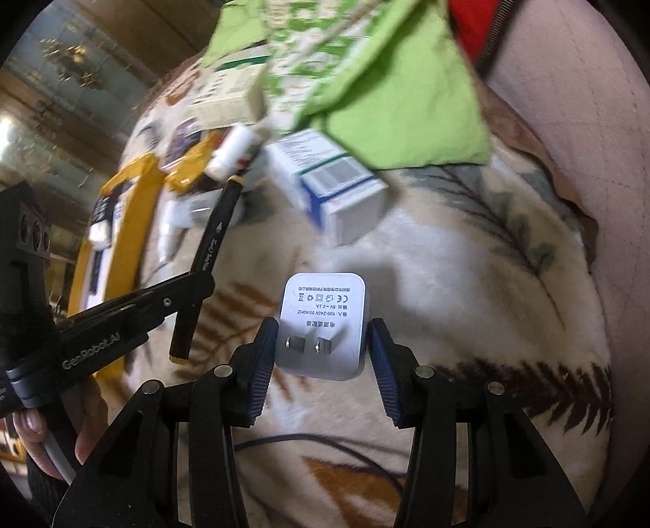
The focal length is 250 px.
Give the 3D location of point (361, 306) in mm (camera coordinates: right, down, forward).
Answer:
(17, 18, 108)

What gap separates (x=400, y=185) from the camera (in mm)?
154

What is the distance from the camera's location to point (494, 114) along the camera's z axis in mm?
120

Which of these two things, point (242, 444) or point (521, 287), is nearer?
point (521, 287)

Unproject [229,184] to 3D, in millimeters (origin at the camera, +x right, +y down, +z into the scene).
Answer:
(-71, -62, 174)

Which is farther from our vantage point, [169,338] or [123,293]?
[123,293]

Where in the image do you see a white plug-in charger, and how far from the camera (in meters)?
(322, 309), 0.112 meters

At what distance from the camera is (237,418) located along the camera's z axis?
65 mm

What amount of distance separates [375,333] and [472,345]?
0.200ft

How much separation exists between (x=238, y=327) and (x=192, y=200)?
11.9cm

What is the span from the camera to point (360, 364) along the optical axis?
0.336 feet

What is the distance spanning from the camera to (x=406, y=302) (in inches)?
5.35

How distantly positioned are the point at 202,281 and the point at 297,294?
0.248 feet

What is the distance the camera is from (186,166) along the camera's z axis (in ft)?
0.661

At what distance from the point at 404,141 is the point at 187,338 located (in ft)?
0.637

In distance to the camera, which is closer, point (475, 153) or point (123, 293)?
point (475, 153)

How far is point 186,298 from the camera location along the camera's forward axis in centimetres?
14.3

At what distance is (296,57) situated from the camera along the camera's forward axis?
142 mm
